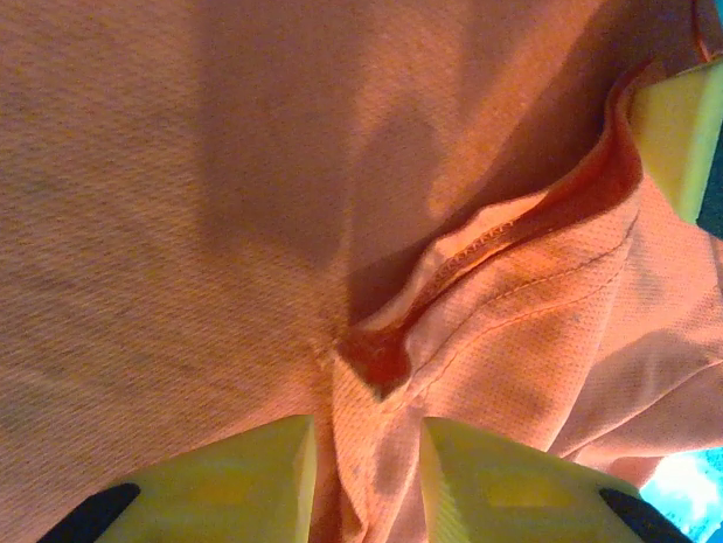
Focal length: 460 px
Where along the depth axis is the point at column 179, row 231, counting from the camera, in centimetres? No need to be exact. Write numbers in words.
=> Nine centimetres
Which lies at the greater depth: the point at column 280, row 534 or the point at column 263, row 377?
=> The point at column 263, row 377
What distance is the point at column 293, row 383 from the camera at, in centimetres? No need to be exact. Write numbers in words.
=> Eleven centimetres
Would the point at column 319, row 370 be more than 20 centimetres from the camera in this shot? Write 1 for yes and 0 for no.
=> 0
